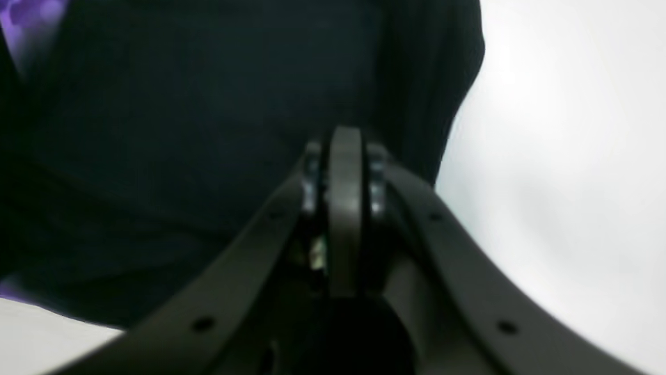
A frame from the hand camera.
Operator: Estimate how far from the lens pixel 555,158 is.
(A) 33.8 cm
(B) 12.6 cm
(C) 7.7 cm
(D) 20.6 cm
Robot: (D) 20.6 cm
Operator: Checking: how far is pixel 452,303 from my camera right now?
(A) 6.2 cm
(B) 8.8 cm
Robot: (A) 6.2 cm
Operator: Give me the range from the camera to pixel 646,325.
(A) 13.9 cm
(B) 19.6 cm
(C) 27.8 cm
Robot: (B) 19.6 cm
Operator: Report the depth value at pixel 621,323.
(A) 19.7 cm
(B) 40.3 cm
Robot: (A) 19.7 cm
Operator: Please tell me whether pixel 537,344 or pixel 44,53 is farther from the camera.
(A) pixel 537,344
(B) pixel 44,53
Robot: (B) pixel 44,53
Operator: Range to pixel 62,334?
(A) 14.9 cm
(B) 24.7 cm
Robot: (B) 24.7 cm
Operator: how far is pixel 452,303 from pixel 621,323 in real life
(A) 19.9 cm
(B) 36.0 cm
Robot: (A) 19.9 cm
